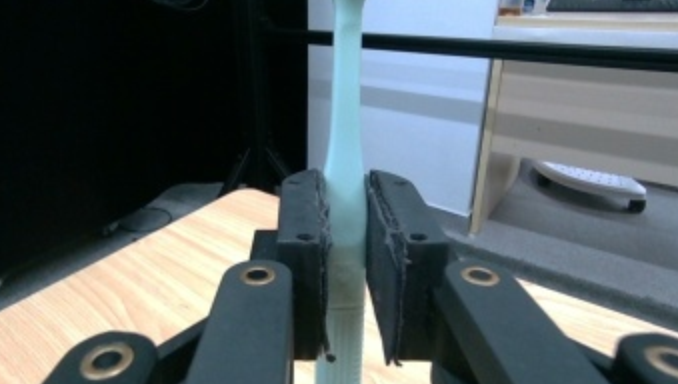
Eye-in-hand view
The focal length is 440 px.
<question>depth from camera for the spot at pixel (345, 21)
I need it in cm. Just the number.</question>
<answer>9.5</answer>
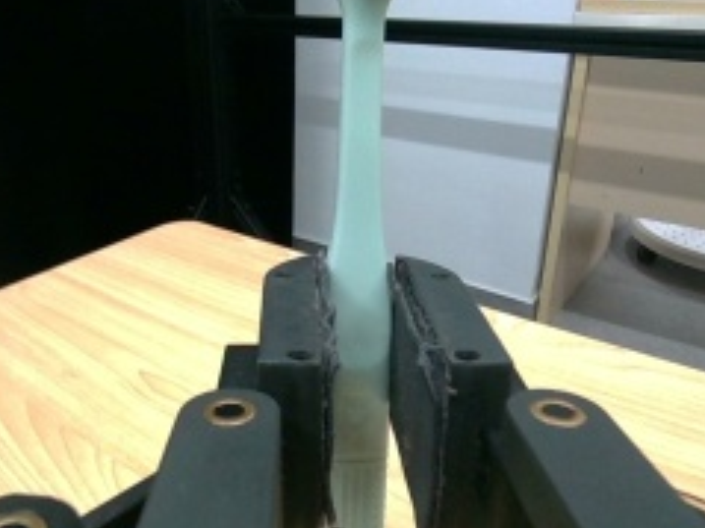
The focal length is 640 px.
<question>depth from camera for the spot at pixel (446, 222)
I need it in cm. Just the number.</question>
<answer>161.1</answer>
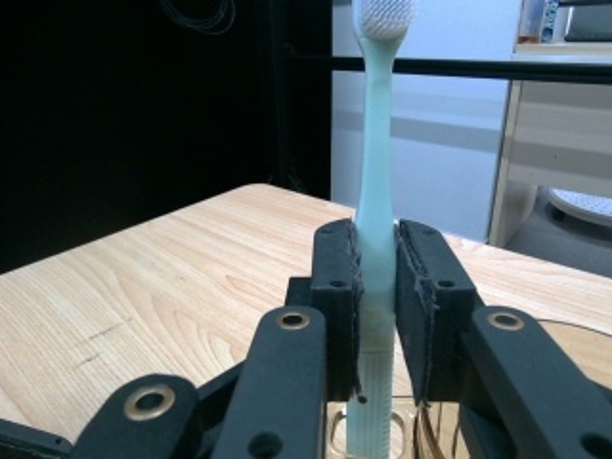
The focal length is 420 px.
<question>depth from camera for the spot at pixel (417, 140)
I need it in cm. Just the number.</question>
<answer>150.6</answer>
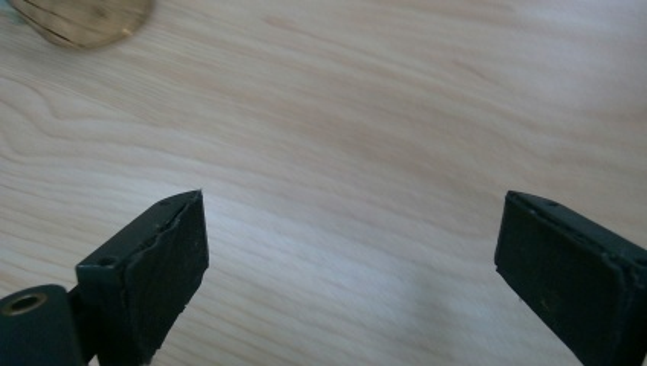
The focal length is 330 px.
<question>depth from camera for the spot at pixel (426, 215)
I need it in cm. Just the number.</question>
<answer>14.2</answer>
